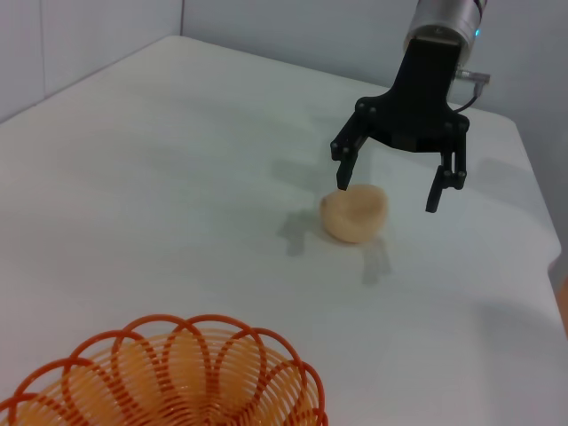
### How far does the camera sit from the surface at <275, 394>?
32 centimetres

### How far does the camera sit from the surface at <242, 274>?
43 centimetres

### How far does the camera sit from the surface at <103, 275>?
40 centimetres

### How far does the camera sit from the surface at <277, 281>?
43 centimetres

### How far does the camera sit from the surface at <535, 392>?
38 centimetres

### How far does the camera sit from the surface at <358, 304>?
42 centimetres

